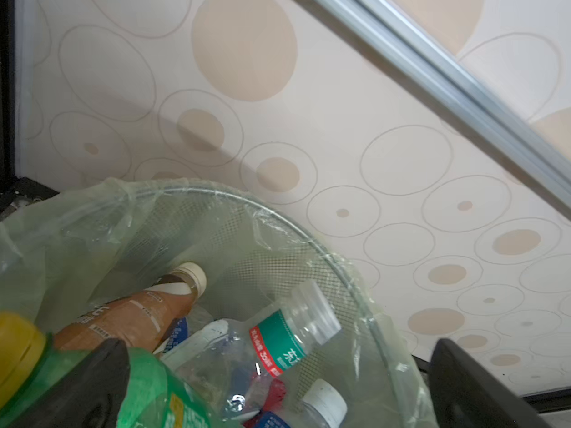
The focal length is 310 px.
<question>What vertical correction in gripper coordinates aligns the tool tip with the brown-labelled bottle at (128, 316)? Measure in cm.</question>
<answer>down by 6.4 centimeters</answer>
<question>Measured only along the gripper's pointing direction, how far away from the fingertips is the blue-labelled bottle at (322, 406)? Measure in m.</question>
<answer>0.072 meters</answer>
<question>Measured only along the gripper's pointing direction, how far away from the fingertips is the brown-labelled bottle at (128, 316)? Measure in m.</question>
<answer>0.073 meters</answer>
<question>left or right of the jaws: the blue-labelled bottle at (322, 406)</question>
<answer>right</answer>
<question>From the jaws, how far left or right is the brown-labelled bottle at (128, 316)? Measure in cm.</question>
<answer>left by 9.0 centimeters</answer>
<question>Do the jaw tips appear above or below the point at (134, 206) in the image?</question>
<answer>below</answer>
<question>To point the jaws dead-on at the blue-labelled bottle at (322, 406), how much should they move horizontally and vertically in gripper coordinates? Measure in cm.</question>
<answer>right by 3.5 centimeters, down by 15.3 centimeters</answer>
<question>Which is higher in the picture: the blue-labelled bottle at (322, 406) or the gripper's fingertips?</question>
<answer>the gripper's fingertips</answer>
